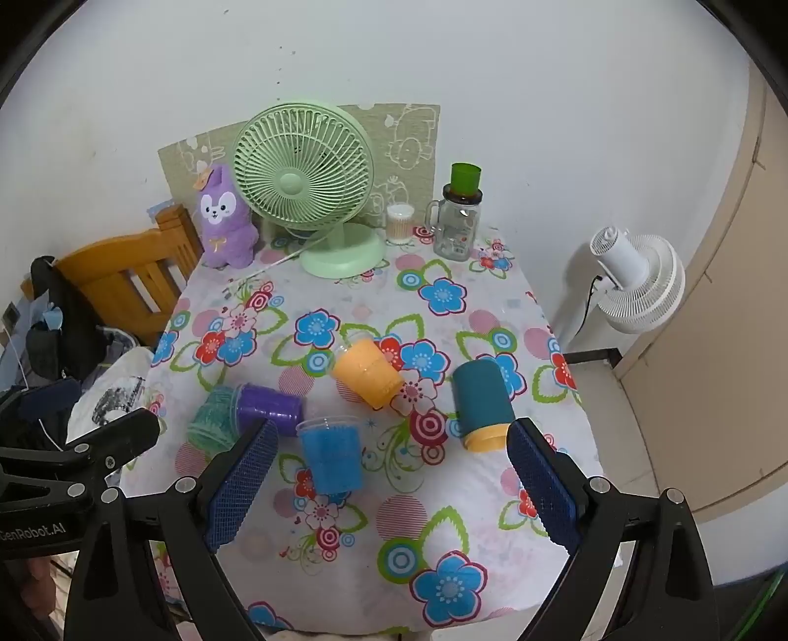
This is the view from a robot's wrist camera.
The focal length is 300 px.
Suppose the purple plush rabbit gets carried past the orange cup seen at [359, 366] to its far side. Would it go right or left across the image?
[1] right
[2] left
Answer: 1
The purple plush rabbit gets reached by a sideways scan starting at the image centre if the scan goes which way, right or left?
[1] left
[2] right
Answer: 1
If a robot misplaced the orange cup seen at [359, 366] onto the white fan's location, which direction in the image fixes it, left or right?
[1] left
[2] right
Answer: 1
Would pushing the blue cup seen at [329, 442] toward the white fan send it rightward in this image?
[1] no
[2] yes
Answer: 2
